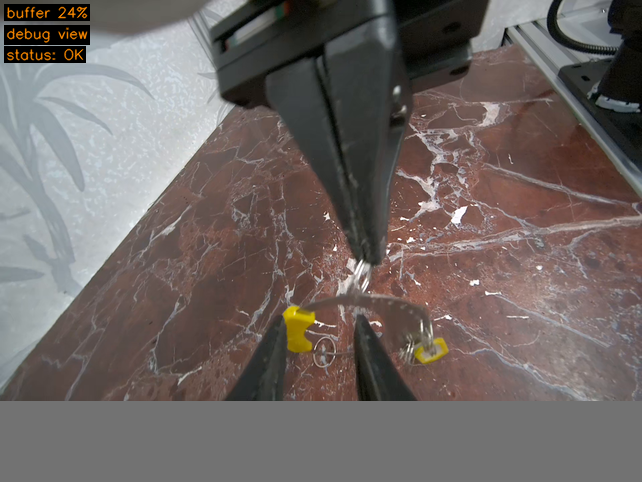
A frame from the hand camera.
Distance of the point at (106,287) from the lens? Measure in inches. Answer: approximately 14 inches
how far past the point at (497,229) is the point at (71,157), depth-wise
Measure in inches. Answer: approximately 6 inches
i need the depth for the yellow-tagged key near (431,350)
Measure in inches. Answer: approximately 7 inches
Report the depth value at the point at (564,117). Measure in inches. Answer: approximately 12 inches
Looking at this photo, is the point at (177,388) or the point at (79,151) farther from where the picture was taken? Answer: the point at (79,151)
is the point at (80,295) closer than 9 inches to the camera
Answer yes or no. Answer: no
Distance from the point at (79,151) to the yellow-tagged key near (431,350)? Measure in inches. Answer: approximately 24 inches
